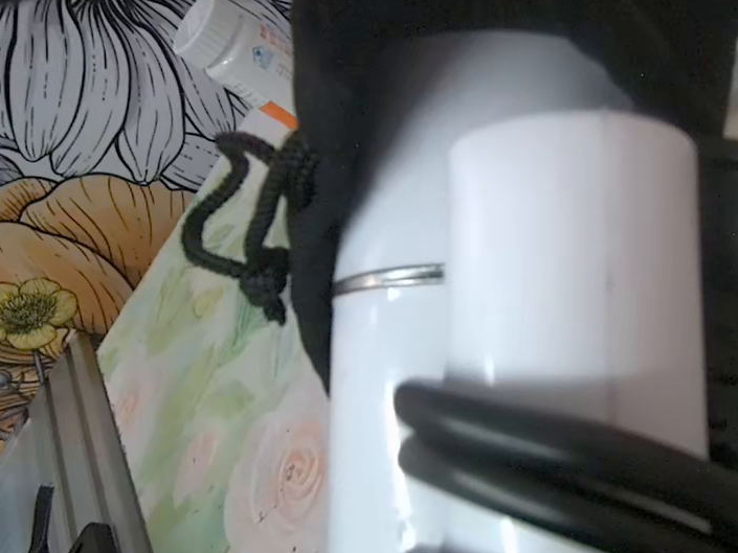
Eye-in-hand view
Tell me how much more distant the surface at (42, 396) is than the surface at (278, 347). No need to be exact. About 24 cm.
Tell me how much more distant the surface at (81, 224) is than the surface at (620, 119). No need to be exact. About 54 cm.
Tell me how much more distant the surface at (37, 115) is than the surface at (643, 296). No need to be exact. About 51 cm.
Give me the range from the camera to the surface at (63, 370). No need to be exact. About 64 cm.
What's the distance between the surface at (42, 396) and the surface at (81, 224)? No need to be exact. About 13 cm.
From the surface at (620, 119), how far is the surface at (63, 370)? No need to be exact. About 62 cm.
